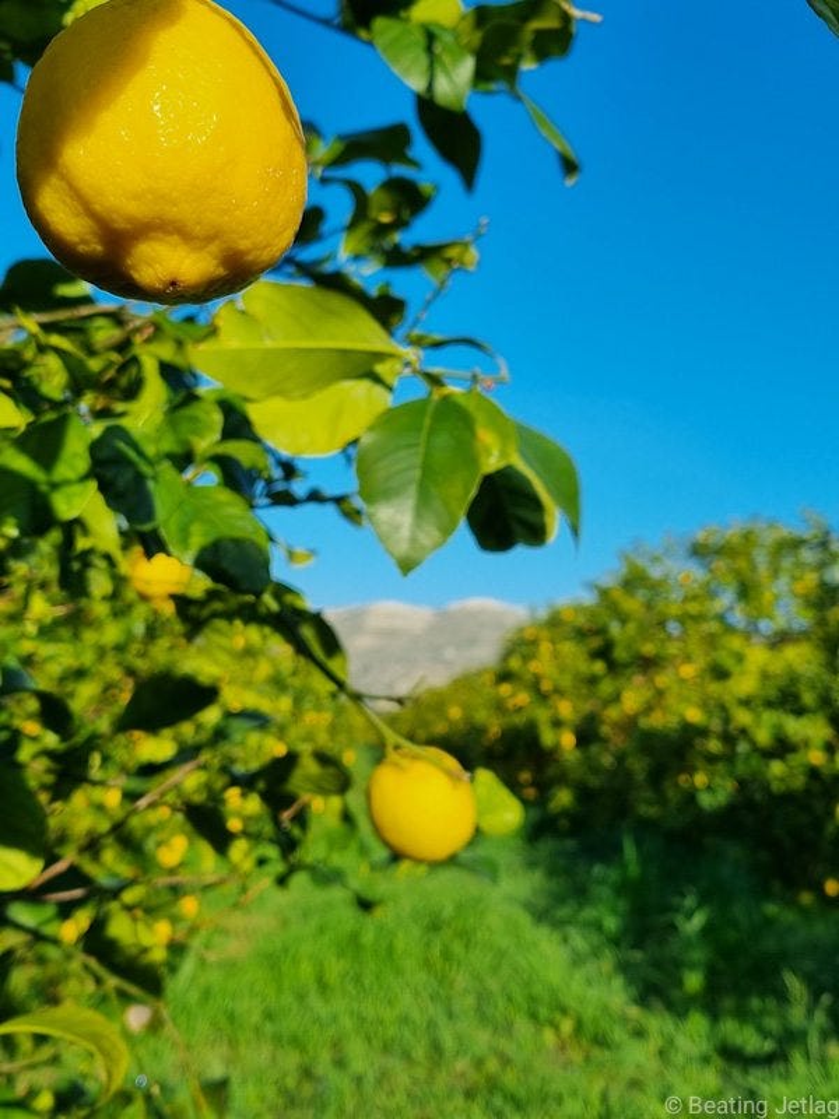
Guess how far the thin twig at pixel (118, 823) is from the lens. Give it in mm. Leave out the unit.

1026

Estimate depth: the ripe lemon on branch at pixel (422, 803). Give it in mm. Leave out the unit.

949

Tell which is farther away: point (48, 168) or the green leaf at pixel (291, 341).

green leaf at pixel (291, 341)

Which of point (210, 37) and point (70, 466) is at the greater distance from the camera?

point (70, 466)

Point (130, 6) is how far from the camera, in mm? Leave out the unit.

634

